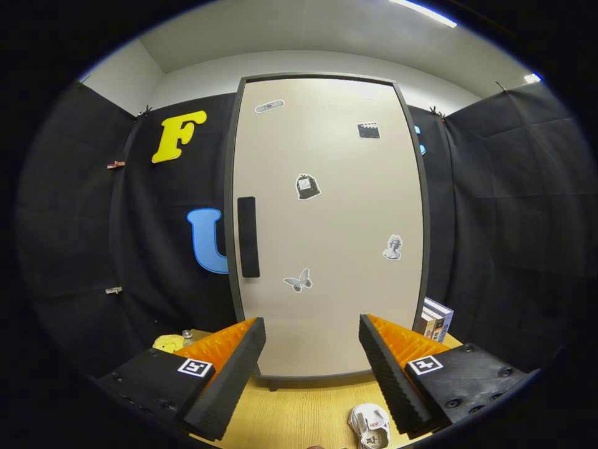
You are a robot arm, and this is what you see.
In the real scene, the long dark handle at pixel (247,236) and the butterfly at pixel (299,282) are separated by 4.8 in, point to point.
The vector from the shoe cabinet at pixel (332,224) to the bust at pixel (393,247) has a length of 4.6 in.
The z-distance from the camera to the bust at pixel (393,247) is 12.8 in.
